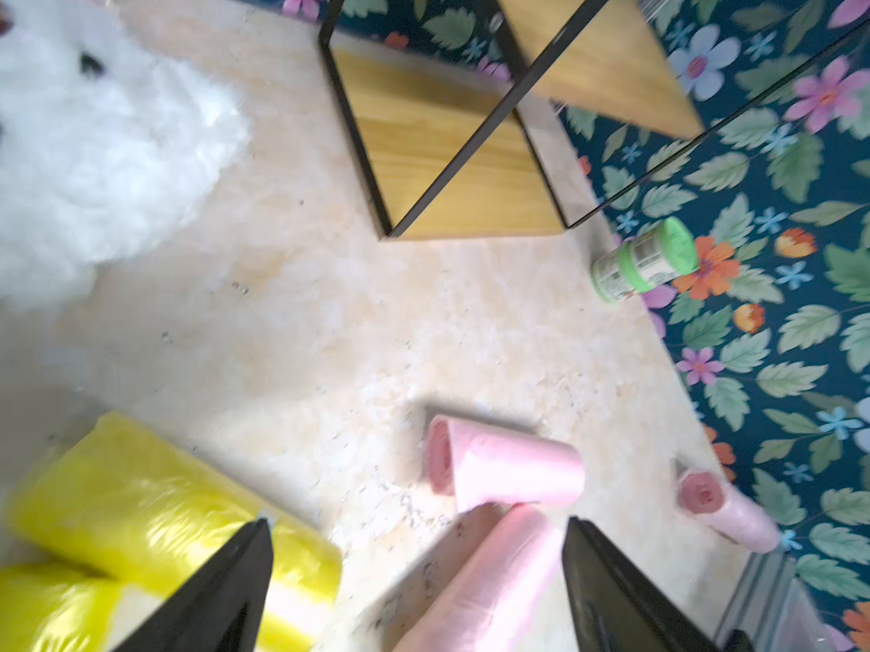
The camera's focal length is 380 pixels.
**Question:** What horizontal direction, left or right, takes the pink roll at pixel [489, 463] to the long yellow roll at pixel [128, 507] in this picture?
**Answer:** left

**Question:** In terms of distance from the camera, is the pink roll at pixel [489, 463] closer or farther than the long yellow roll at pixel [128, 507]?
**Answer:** farther

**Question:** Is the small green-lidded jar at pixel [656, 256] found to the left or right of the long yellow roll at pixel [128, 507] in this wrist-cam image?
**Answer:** right

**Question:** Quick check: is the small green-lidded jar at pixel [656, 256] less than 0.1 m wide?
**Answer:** Yes.

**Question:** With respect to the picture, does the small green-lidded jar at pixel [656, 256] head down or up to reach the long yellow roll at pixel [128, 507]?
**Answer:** down

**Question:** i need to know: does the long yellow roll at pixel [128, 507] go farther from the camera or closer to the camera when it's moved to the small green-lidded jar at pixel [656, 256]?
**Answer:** farther

